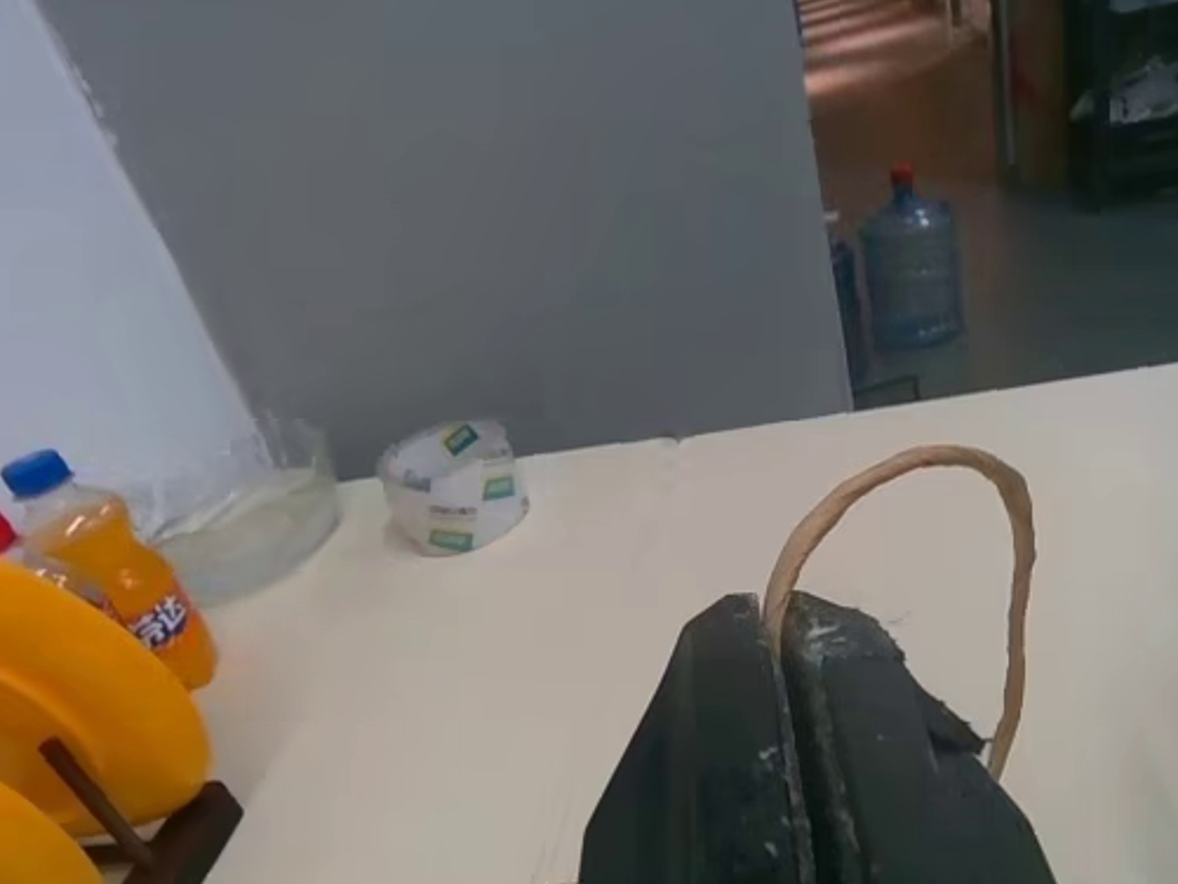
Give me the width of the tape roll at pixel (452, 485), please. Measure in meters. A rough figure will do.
0.09 m
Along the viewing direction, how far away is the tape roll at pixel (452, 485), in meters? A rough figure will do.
0.59 m
